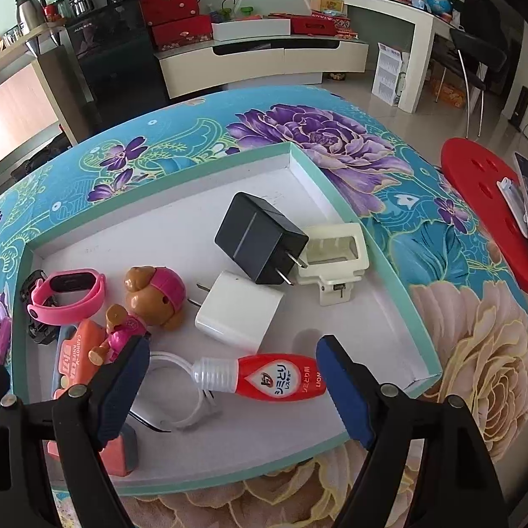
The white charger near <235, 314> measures 4.1 centimeters across.
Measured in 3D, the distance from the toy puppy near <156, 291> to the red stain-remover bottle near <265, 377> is 8.0 centimeters.
